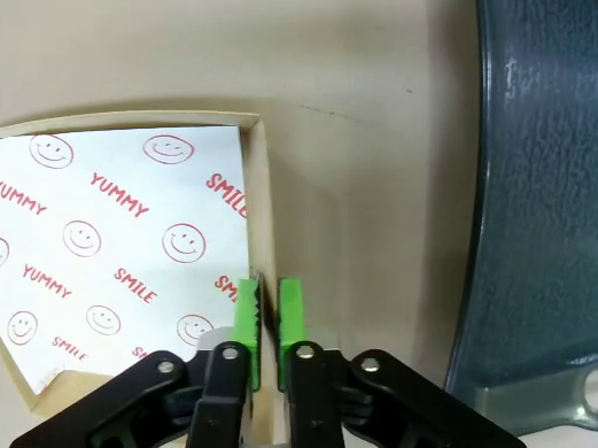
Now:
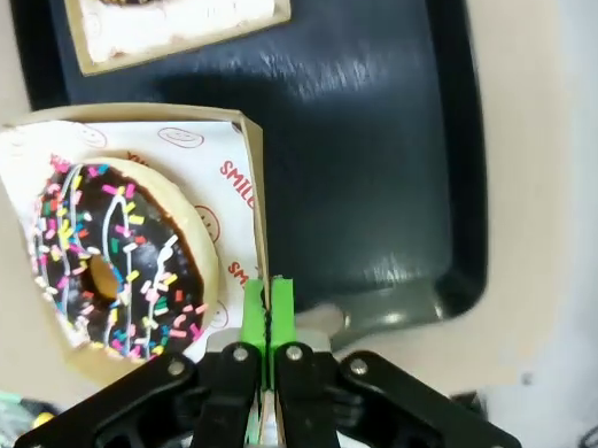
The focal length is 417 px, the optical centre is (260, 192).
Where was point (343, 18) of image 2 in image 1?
out of view
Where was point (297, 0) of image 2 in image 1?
out of view
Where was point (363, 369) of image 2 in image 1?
on the gripper
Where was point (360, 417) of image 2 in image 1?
on the gripper
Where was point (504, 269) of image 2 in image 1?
out of view
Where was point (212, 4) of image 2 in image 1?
out of view
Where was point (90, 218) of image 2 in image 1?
out of view
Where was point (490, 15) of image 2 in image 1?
out of view
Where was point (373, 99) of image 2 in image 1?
out of view
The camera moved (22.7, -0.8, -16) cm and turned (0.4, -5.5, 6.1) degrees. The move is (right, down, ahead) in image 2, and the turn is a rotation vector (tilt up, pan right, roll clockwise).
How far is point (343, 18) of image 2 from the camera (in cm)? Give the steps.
Same point in image 1: out of view, so can't triangulate
Depth ~ 23.3 cm
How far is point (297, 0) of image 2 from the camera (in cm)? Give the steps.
Same point in image 1: out of view, so can't triangulate
Depth ~ 23.3 cm
